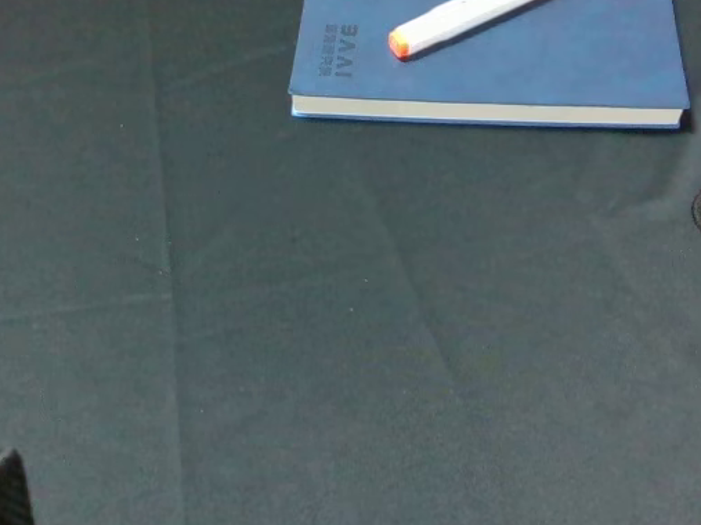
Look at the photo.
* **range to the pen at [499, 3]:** 46.9 centimetres.
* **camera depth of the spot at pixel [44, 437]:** 35.3 centimetres.
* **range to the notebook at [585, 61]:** 44.9 centimetres.
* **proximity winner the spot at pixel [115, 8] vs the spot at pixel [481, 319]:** The spot at pixel [481, 319].
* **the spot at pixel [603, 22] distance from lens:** 46.7 centimetres.
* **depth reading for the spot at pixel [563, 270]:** 39.0 centimetres.
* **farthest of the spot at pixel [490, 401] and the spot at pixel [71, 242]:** The spot at pixel [71, 242].
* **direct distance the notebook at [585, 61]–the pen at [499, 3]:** 5.9 centimetres.
